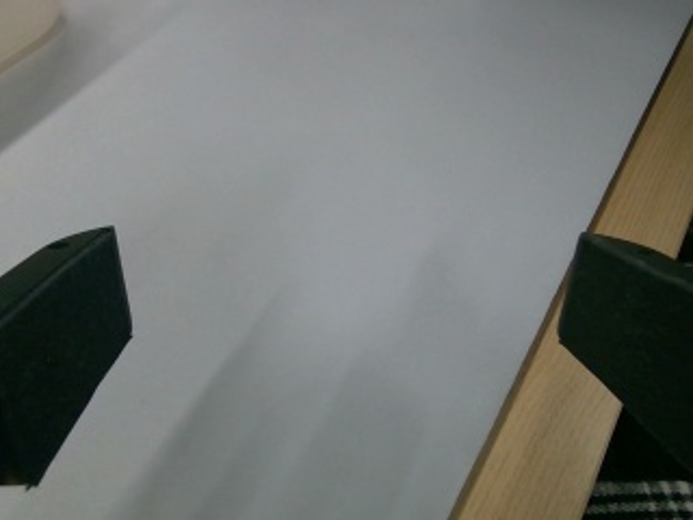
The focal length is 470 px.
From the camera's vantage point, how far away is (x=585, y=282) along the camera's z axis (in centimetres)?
9.1

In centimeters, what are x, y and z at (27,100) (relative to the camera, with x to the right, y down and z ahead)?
(-13.0, -6.5, 18.1)

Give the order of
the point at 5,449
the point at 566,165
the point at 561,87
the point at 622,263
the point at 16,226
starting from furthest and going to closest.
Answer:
the point at 561,87, the point at 566,165, the point at 16,226, the point at 622,263, the point at 5,449

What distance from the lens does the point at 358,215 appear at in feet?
0.53

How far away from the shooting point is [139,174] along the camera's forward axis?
16.5cm

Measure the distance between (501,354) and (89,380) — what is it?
0.11 meters

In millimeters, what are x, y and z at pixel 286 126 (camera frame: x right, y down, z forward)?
(-23, -51, 179)

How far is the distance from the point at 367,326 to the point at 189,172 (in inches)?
3.35

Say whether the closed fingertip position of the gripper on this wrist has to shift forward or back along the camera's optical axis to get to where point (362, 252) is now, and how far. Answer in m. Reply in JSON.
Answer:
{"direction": "forward", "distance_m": 0.041}

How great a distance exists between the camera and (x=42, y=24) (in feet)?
0.63

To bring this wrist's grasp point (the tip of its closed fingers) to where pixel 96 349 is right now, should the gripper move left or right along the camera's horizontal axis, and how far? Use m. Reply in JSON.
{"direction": "left", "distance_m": 0.045}

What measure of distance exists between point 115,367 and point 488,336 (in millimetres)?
108

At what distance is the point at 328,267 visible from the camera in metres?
0.15

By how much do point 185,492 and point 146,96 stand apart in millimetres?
149

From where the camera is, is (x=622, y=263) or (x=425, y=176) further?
(x=425, y=176)

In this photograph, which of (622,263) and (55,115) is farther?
(55,115)

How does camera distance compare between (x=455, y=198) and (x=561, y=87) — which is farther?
(x=561, y=87)

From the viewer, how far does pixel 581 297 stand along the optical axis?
0.09 m

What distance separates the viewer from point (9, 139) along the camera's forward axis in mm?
170

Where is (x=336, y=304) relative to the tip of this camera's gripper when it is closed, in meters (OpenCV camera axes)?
(-0.005, 0.011, 0.032)

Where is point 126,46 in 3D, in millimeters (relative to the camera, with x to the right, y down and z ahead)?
(-97, -94, 199)

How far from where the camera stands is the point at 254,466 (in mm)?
119

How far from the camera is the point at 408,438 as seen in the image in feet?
0.41

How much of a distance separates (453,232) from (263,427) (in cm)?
8.6

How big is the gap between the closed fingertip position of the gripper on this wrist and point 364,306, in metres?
0.03

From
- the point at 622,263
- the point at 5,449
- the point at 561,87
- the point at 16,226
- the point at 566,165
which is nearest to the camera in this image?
the point at 5,449
